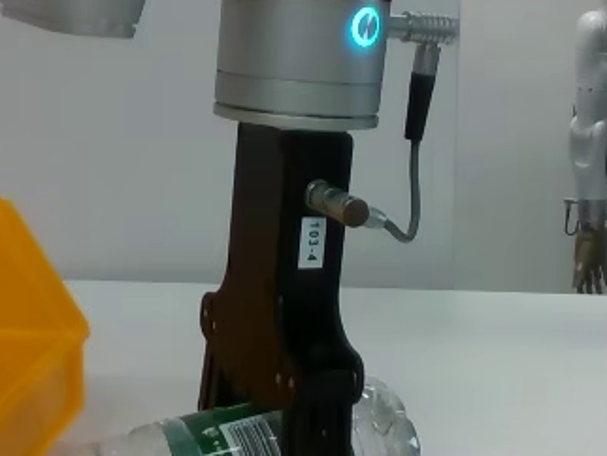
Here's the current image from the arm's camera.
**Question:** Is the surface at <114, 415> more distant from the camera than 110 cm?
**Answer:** No

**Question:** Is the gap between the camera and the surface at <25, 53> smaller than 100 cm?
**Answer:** Yes

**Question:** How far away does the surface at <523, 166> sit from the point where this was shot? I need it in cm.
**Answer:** 251 cm

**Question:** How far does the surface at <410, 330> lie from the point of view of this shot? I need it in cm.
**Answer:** 70 cm

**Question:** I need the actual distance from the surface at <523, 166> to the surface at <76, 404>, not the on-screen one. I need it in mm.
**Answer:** 2090 mm

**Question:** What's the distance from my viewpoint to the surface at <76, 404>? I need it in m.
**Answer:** 0.51 m

